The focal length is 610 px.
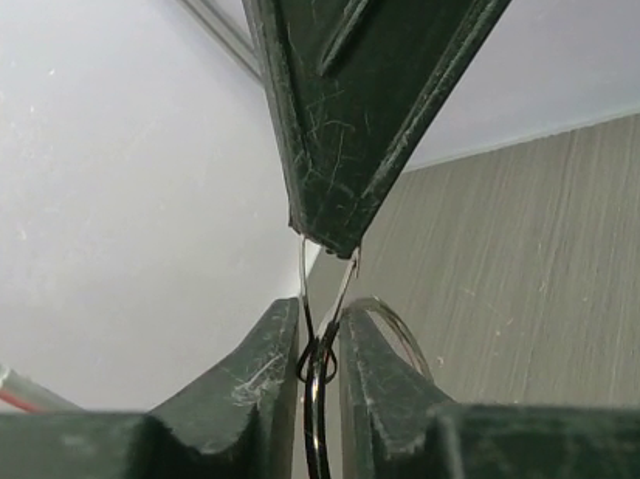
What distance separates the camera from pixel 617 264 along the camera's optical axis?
0.60 metres

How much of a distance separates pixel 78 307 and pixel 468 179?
1.779ft

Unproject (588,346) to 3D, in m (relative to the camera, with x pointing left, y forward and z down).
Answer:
(-0.252, 0.566, 0.101)

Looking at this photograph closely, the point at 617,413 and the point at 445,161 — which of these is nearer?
the point at 617,413

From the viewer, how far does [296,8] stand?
119mm

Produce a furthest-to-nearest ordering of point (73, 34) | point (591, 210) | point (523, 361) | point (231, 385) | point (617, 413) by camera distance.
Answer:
point (73, 34), point (591, 210), point (523, 361), point (231, 385), point (617, 413)

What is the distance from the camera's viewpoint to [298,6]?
0.12m

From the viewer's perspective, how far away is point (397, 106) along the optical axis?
122 mm

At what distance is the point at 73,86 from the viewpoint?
77.9 cm

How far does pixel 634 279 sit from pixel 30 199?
674 mm

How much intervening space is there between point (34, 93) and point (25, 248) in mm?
192

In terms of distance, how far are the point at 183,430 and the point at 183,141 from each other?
0.84 meters

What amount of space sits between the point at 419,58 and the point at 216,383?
0.245ft

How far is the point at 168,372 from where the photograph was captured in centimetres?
81.9

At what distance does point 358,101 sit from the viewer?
122 millimetres

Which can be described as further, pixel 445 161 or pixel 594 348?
pixel 445 161

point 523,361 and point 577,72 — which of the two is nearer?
point 523,361

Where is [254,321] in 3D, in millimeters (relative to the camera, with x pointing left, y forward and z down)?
(99, 923, 125)

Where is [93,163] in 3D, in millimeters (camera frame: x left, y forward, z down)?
(292, 785, -98)

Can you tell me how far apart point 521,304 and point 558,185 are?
0.554 feet

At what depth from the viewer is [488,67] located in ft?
2.66

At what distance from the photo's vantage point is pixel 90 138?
2.583 feet

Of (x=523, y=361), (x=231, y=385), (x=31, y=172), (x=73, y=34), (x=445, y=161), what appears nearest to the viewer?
(x=231, y=385)
